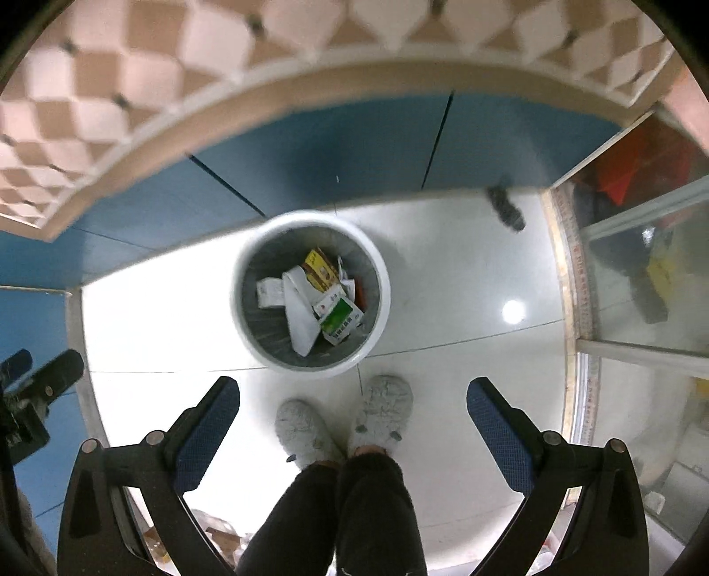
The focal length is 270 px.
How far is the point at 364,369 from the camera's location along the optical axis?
631 mm

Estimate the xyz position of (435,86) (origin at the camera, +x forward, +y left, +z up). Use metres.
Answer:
(0.175, -0.072, 0.185)

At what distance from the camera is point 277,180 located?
0.416m

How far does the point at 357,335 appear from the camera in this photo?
505 mm

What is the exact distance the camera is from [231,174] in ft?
1.169

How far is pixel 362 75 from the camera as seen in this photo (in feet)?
0.532

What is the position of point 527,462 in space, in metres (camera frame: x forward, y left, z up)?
(0.060, -0.053, -0.048)

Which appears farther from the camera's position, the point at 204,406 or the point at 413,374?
the point at 413,374

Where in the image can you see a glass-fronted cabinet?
[643, 266]

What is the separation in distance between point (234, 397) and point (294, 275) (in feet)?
1.243

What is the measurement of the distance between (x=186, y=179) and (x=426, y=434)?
72.5cm

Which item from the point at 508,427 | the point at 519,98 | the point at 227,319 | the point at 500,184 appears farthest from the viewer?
the point at 227,319

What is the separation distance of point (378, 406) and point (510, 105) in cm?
60.9

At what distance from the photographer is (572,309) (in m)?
0.584

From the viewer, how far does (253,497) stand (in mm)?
640

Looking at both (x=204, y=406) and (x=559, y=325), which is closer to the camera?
(x=204, y=406)

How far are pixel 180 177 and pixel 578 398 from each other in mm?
1059

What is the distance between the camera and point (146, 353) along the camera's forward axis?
68.3 cm

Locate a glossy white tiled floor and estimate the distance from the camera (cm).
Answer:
(443, 284), 62.2 cm
